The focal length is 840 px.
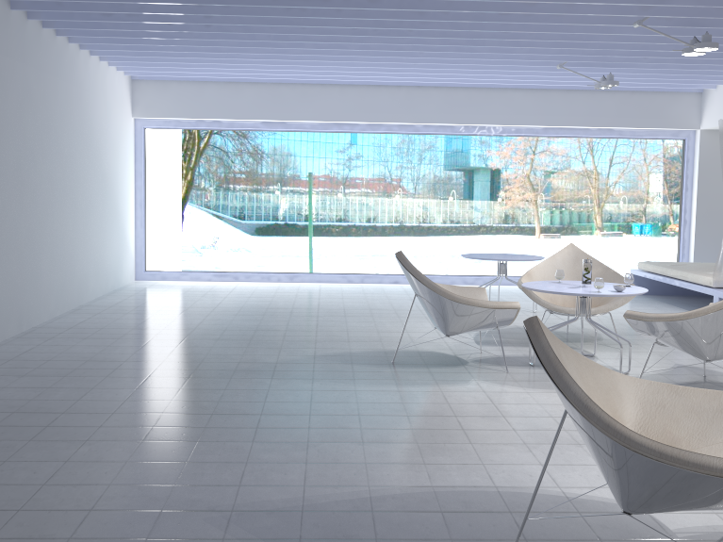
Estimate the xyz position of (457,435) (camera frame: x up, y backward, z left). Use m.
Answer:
(-0.78, -3.98, -0.46)

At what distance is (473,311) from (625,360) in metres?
1.35

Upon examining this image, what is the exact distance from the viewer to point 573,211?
1222 centimetres

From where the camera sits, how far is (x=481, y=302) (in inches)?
206

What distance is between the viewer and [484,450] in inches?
148

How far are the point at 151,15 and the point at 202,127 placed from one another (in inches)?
147

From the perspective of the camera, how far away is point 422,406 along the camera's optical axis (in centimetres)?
450

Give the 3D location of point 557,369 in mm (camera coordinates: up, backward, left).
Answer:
(-290, -2478, -580)

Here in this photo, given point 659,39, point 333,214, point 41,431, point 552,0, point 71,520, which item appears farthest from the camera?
point 333,214

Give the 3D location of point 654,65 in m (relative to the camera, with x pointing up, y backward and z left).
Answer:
(2.10, -8.53, -2.99)

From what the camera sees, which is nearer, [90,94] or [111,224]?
[90,94]

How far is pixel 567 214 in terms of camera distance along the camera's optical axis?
12223 mm

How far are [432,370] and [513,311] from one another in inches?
25.5

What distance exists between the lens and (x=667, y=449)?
2.20 metres

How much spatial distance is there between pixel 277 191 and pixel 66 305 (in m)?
4.83

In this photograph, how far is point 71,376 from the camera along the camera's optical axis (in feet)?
16.6

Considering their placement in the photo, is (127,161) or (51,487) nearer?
(51,487)

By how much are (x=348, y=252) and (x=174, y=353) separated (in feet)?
21.3

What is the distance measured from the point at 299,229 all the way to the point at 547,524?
942 centimetres

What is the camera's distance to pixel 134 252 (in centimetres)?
1035

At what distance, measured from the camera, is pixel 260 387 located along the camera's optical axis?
486 centimetres

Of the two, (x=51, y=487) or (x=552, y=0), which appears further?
(x=552, y=0)

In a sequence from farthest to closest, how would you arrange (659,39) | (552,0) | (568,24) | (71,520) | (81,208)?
(81,208) → (659,39) → (568,24) → (552,0) → (71,520)
